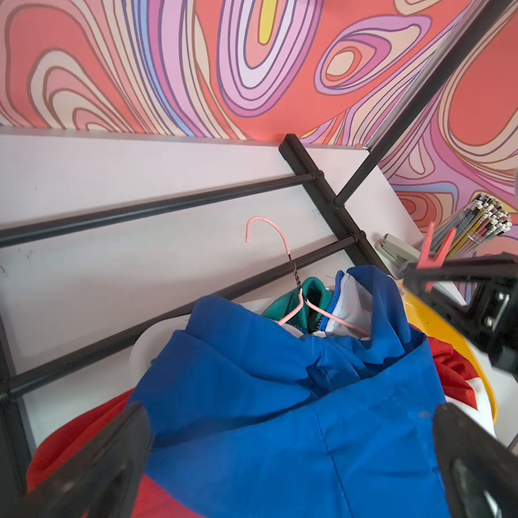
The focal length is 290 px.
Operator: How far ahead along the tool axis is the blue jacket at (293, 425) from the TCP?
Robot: 67 millimeters
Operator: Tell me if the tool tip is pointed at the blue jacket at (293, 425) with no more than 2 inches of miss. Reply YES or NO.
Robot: NO
